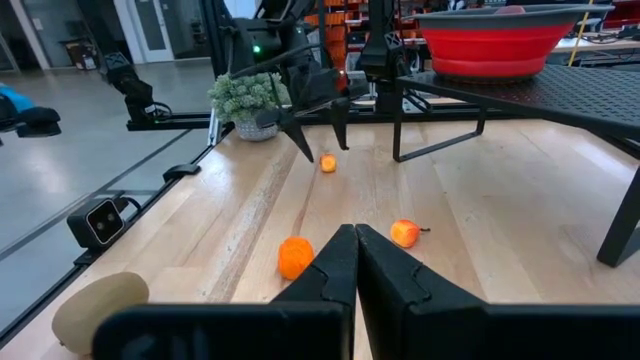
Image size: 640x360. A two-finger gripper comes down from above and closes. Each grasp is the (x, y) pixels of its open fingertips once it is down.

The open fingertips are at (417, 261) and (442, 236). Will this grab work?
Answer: No

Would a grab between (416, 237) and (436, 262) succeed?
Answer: No

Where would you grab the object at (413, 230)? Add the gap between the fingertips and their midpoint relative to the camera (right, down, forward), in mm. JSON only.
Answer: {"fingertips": [[379, 230], [433, 244]], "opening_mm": 61, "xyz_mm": [94, 61, 360]}

